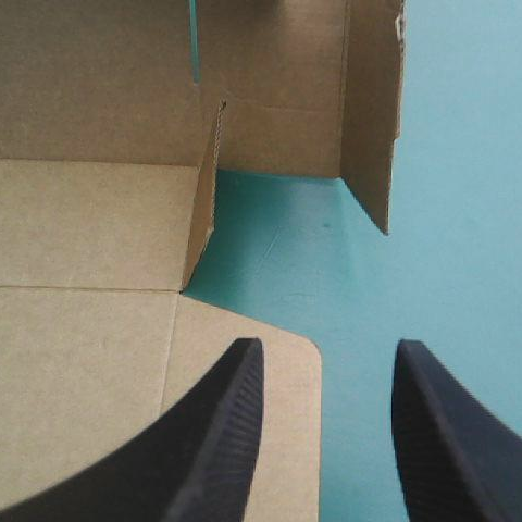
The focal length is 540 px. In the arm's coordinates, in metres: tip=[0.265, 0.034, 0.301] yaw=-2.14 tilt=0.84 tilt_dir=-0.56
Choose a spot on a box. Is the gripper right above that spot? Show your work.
Box: pixel (124, 207)
Where the gripper would land: (324, 462)
Error right in the image ~ -0.146 m
Error up in the image ~ 0.167 m
Image right, in the arm's axes = (cos(yaw), sin(yaw)) = (cos(-2.14), sin(-2.14)) = (-0.539, -0.842)
Image up, in the arm's axes = (-sin(yaw), cos(yaw)) = (0.842, -0.539)
Move = error right * image right + error up * image up = -0.146 * (-0.539, -0.842) + 0.167 * (0.842, -0.539) = (0.219, 0.033) m
Goal = tip + move = (0.265, 0.034) + (0.219, 0.033) = (0.484, 0.067) m
Length of the move = sqrt(0.219**2 + 0.033**2) = 0.221 m
Lined up (within 0.02 m)? 0.221 >= 0.02, so no
